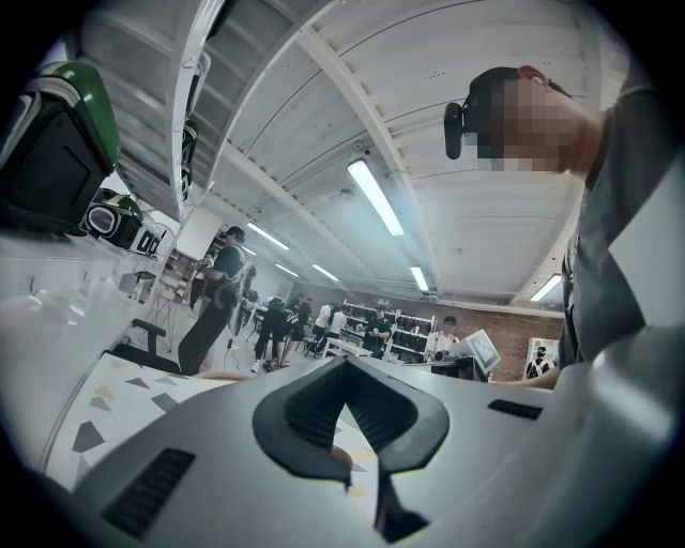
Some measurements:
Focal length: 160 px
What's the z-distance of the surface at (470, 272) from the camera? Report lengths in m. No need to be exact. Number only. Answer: 3.02
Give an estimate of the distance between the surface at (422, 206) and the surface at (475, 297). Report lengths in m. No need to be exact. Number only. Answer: 3.54
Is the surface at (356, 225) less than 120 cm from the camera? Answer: No
